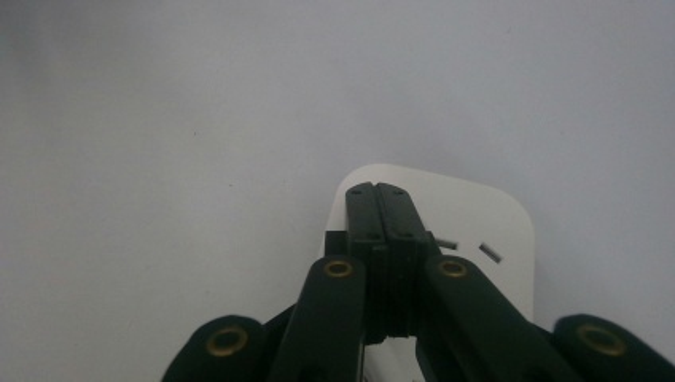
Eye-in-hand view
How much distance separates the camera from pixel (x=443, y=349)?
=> 62 millimeters.
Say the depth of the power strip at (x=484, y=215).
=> 115 millimeters.
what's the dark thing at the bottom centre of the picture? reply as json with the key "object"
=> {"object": "robot gripper"}
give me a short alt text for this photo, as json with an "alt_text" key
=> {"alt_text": "a dark gripper held over a white rounded object with slots, on a pale surface"}
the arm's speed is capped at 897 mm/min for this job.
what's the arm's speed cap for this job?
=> the arm's speed is capped at 897 mm/min.
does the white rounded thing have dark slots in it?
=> yes, it does
